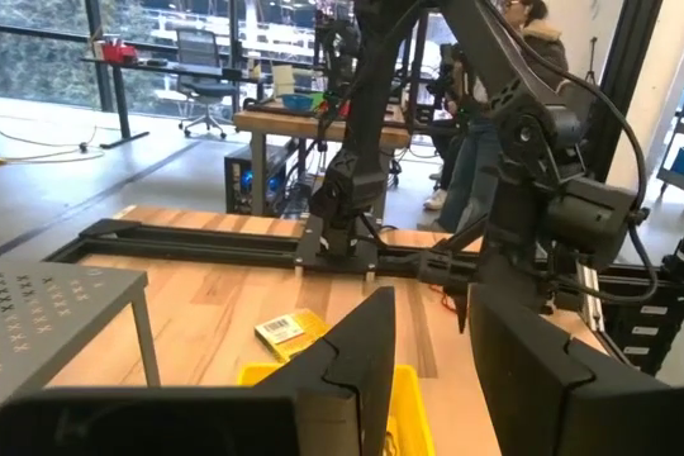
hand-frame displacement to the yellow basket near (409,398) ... 0.2 centimeters to the left, 20.3 centimeters down, 19.0 centimeters forward
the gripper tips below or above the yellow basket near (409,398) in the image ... above
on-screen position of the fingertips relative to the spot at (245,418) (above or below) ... above
